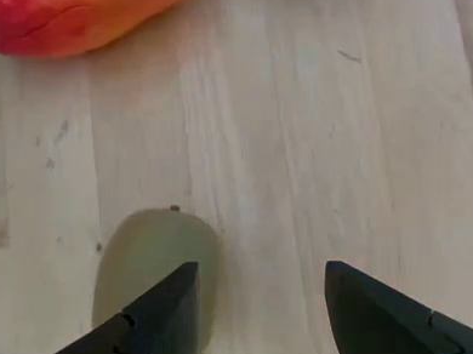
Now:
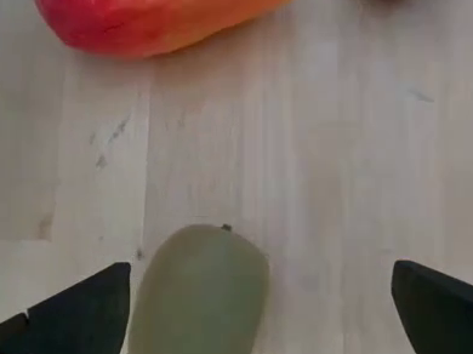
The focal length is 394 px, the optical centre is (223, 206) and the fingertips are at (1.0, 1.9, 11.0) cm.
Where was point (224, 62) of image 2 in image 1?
[156, 50]
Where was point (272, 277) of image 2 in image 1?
[228, 252]
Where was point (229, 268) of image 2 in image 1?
[181, 247]
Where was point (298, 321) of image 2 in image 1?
[260, 290]
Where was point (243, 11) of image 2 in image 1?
out of view
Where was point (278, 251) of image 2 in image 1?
[232, 226]
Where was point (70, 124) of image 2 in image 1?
[13, 130]
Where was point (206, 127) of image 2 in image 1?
[147, 116]
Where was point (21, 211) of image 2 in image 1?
out of view
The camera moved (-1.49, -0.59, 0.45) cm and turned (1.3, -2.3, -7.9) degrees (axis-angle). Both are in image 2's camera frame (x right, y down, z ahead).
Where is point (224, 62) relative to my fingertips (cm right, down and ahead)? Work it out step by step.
In image 1: (156, 50)
Lens distortion: small
With the camera's turn undone = (156, 50) rotated by (-1.3, 2.3, 7.9) degrees = (194, 54)
Disparity in x = 194 − 224 = -30 px
Pixels from centre = 194 − 223 = -29 px
Depth = (focal length × move right − pixels from centre × move ahead) ÷ disparity = (394 × (-1.49) − (-29) × 0.45) ÷ (-30) = (-587.06 − (-13.05)) ÷ (-30) = -574.01 ÷ (-30) = 19.1 cm
Right of the camera = (x − centre x) × depth ÷ focal length = (224 − 223) × 19.1 ÷ 394 = 0.0 cm
Down from the camera = (y − centre y) × depth ÷ focal length = (62 − 206) × 19.1 ÷ 394 = -7.0 cm
From the fingertips = (right, down, depth) − fingertips = (0.0, -7.0, 19.1) − (1.0, 1.9, 11.0) = (-1.0, -8.9, 8.1) cm
If I closed now, would that point be between the fingertips? no
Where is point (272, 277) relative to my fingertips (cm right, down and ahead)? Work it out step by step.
In image 1: (228, 252)
Lens distortion: small
With the camera's turn undone = (228, 252) rotated by (-1.3, 2.3, 7.9) degrees = (237, 262)
Disparity in x = 237 − 272 = -35 px
Pixels from centre = 237 − 223 = 14 px
Depth = (focal length × move right − pixels from centre × move ahead) ÷ disparity = (394 × (-1.49) − 14 × 0.45) ÷ (-35) = (-587.06 − 6.3) ÷ (-35) = -593.36 ÷ (-35) = 17.0 cm
Right of the camera = (x − centre x) × depth ÷ focal length = (272 − 223) × 17.0 ÷ 394 = 2.1 cm
Down from the camera = (y − centre y) × depth ÷ focal length = (277 − 206) × 17.0 ÷ 394 = 3.1 cm
From the fingertips = (right, down, depth) − fingertips = (2.1, 3.1, 17.0) − (1.0, 1.9, 11.0) = (1.1, 1.2, 6.0) cm
If I closed now, would that point be between the fingertips? no
